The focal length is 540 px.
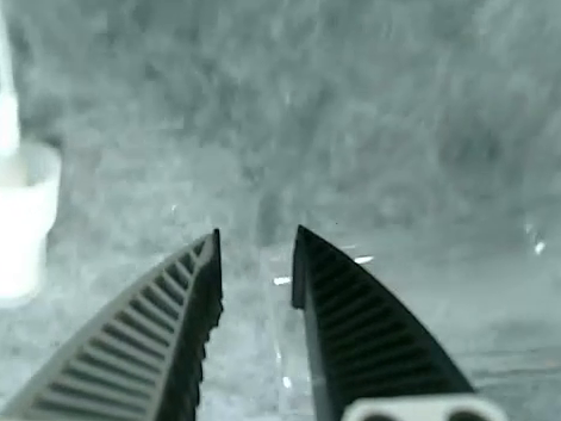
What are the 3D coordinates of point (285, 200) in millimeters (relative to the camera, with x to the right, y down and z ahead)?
(1, -3, 159)

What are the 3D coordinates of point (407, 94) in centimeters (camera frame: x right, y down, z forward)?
(3.4, -3.0, 14.2)

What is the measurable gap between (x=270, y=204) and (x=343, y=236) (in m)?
0.027

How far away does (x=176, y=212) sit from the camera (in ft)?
0.502

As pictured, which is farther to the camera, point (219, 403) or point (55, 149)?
point (219, 403)

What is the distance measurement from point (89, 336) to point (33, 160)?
0.198ft

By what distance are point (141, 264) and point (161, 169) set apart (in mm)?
34

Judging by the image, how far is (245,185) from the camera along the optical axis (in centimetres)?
15.4

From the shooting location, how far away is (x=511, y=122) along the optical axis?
0.150 m

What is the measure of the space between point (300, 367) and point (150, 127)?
0.335 ft

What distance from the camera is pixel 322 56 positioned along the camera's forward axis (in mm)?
134

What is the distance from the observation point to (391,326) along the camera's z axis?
100 millimetres

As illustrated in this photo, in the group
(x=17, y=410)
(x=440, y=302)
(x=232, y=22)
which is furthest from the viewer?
(x=440, y=302)

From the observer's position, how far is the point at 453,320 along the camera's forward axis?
18.1 cm

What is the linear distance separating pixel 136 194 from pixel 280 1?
0.210ft

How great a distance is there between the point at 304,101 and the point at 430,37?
0.035 metres

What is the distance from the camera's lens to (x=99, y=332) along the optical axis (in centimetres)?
9.8

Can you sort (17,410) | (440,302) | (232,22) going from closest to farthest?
(17,410)
(232,22)
(440,302)

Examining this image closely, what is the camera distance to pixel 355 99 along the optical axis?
0.142 metres

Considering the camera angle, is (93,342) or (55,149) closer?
(93,342)

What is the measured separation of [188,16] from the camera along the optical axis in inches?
5.00

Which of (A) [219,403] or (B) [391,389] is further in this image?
(A) [219,403]

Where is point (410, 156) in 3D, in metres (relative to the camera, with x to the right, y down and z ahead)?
(0.037, -0.015, 0.154)
